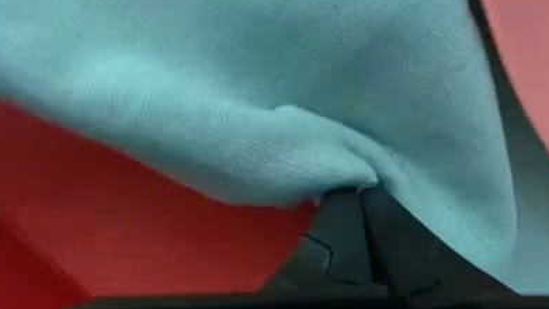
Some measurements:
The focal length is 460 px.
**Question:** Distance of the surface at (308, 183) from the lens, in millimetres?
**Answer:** The surface at (308, 183) sits about 108 mm away.

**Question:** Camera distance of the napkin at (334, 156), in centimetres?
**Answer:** It's 11.1 cm away.

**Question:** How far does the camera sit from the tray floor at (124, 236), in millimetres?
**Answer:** Looks like 124 mm.

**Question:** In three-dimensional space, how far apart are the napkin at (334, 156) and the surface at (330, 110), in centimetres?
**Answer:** That's roughly 1.6 cm.

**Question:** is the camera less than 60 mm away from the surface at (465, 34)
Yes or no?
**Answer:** No

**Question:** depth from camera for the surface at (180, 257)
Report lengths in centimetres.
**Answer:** Roughly 12.8 cm.

